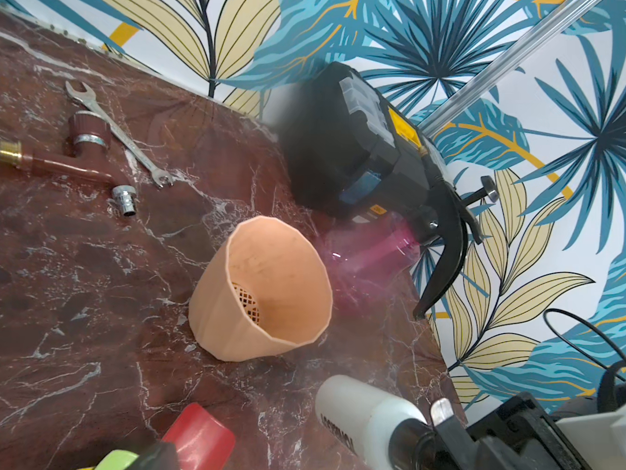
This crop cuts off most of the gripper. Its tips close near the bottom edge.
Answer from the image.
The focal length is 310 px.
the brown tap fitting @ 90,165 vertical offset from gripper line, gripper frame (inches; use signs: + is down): -1.4
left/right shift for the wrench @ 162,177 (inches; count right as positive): -8.4
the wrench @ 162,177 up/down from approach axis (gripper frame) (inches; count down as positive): -0.3
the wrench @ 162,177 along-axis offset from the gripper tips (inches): 14.2
